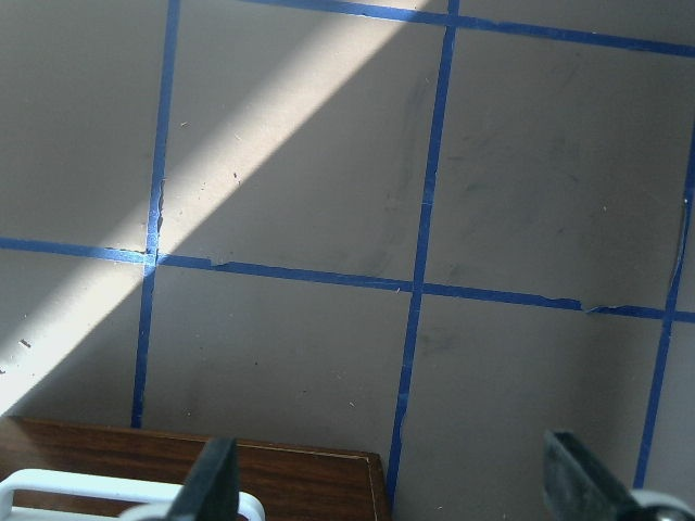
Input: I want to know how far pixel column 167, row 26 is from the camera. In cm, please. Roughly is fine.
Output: I'd estimate 43 centimeters.
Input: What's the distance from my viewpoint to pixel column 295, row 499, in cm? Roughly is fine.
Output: I'd say 38 centimeters.
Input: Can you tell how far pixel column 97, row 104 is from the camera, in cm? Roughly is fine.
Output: 44 centimeters.
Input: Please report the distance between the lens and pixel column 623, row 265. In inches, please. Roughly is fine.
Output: I'd say 18 inches.
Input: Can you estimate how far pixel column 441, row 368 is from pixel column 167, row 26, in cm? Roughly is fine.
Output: ~39 centimeters
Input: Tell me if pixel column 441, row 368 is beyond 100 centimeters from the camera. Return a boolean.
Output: false
